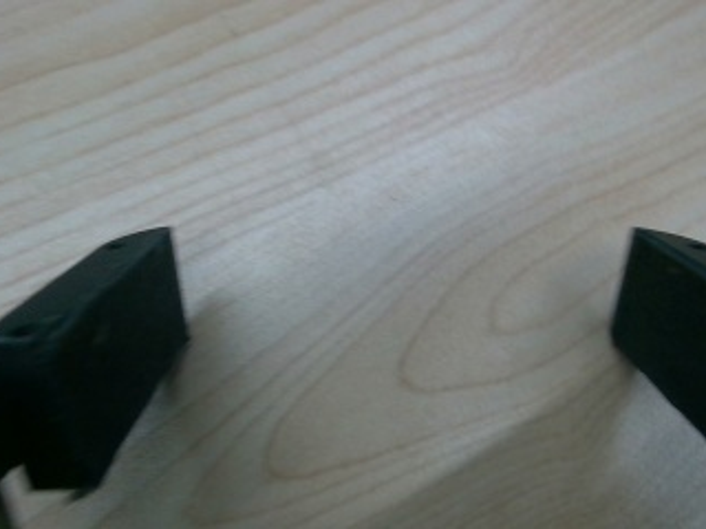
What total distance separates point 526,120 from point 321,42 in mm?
59

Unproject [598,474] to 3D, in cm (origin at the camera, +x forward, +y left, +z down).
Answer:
(9.5, -5.0, 4.3)

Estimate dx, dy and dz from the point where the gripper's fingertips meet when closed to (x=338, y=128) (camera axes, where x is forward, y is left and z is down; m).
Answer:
(0.012, 0.017, -0.037)

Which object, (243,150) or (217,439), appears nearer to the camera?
(217,439)

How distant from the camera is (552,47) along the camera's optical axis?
0.431 feet

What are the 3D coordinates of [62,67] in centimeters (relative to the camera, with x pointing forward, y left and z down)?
(12.9, 7.7, -5.3)

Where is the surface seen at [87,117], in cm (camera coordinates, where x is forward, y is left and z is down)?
(12.5, 6.9, -3.8)

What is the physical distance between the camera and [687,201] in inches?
4.51

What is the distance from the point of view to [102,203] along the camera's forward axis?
11.7 centimetres

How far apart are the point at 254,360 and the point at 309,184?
4.4 centimetres

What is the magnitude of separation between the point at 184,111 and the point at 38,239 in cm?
4.7

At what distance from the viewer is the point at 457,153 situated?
0.395ft

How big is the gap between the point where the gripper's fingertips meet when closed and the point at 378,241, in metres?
0.010

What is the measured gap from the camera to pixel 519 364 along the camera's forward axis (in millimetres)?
102

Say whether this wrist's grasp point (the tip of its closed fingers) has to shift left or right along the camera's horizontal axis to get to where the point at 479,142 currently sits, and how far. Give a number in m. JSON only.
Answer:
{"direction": "right", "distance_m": 0.019}

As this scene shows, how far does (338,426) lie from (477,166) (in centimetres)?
7.0

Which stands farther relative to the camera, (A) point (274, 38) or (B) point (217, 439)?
(A) point (274, 38)

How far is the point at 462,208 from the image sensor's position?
0.376 feet

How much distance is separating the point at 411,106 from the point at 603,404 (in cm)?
8.5

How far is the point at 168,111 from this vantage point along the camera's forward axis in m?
0.126

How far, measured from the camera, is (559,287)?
0.352ft

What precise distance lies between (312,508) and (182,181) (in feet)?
0.264

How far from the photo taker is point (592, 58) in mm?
130

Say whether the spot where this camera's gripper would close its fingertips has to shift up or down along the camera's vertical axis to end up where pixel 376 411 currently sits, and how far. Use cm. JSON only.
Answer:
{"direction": "down", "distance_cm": 2.9}

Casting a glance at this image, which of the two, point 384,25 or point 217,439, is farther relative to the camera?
point 384,25
